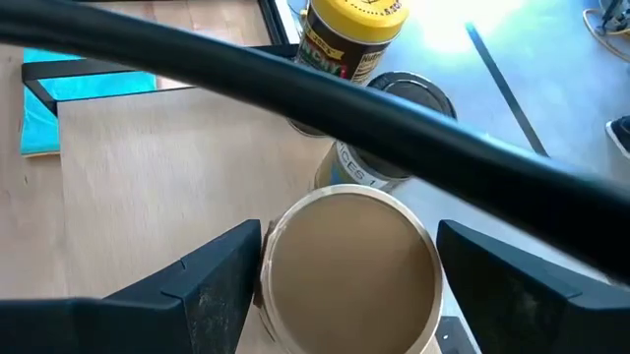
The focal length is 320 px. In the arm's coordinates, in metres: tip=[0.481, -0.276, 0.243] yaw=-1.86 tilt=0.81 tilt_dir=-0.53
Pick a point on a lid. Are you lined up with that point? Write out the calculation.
Lid: at (366, 20)
Where the gripper would land if it went straight down: (296, 273)
Offset right in the image ≈ 0.010 m
Offset up in the image ≈ 0.099 m
Image right, in the arm's axes = (cos(yaw), sin(yaw)) = (cos(-1.86), sin(-1.86)) = (-0.285, -0.958)
Image up, in the arm's axes = (-sin(yaw), cos(yaw)) = (0.958, -0.285)
Move = offset right · image right + offset up · image up = 0.010 · (-0.285, -0.958) + 0.099 · (0.958, -0.285) = (0.092, -0.038) m
Target = tip + move = (0.481, -0.276) + (0.092, -0.038) = (0.573, -0.314) m
Length of the move = √(0.092² + (-0.038)²) = 0.100 m
Lined up (within 0.02 m)? 0.100 ≥ 0.02, so no
